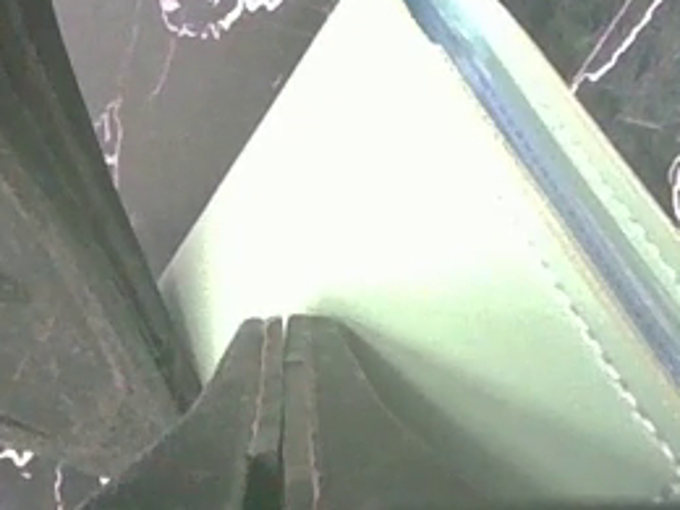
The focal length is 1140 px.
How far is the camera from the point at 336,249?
15.2cm

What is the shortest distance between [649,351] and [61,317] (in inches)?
3.09

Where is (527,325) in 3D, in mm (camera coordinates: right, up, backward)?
(21, -8, -131)

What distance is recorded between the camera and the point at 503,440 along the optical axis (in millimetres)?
134

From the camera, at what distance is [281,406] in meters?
0.11

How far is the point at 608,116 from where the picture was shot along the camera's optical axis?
0.13 meters

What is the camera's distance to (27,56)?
0.15 m

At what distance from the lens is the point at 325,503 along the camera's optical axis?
0.275 feet

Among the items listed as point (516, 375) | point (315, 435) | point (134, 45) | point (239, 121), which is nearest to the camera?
point (315, 435)

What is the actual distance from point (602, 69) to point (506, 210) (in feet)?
0.07

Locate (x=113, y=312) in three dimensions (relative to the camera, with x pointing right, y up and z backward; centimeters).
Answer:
(-3.1, -0.8, -15.6)

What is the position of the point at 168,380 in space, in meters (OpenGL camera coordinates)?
(-0.025, -0.018, -0.164)

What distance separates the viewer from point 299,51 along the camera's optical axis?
177 mm

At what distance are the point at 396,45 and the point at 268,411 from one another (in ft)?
0.18

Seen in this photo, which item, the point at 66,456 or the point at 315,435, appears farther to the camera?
the point at 66,456

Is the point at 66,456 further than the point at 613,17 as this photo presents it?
Yes

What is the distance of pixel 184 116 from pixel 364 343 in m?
0.07

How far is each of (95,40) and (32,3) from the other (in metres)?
0.07

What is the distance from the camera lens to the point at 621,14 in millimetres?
132

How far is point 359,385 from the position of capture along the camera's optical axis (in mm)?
114

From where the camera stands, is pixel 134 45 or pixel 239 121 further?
pixel 134 45

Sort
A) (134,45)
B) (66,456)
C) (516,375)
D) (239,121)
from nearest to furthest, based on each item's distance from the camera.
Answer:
(516,375), (66,456), (239,121), (134,45)
